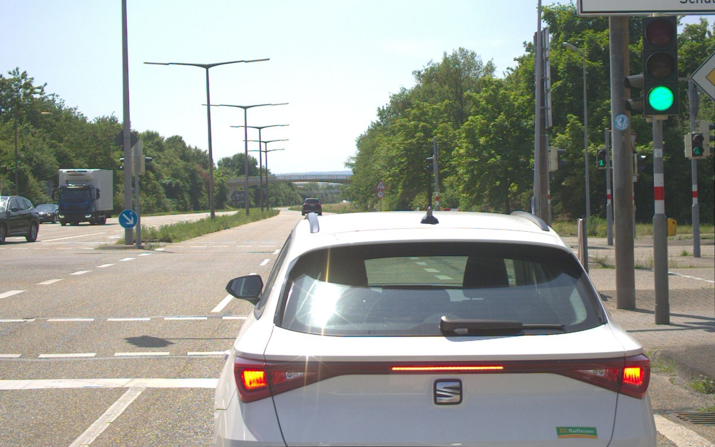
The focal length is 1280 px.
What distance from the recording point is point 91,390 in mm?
10108

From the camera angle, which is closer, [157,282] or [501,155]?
[157,282]

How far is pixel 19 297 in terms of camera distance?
19.5m

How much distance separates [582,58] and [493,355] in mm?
57399

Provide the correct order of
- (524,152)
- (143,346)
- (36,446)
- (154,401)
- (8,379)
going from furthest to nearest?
(524,152) > (143,346) > (8,379) > (154,401) > (36,446)

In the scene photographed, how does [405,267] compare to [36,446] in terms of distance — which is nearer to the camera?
[405,267]

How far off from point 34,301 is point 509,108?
4809cm

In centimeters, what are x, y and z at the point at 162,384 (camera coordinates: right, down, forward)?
(-157, 134, 1043)

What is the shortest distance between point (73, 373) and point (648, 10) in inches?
359

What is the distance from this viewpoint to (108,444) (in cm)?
791

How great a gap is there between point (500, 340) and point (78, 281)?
19.6 m

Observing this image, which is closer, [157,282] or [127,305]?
[127,305]

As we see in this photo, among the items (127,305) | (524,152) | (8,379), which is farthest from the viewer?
(524,152)

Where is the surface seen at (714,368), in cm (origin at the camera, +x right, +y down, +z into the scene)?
(292, 121, 1040)

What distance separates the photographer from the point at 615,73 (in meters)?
59.6

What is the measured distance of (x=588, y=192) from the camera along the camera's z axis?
199ft

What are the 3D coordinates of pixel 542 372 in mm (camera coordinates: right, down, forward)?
(626, 508, 4264)

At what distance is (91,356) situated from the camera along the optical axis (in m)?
12.3

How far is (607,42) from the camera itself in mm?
60801

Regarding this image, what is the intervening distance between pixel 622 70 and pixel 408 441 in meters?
57.8

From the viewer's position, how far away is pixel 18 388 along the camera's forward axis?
1021 cm

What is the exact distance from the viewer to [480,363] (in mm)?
4279

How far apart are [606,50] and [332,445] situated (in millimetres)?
58171
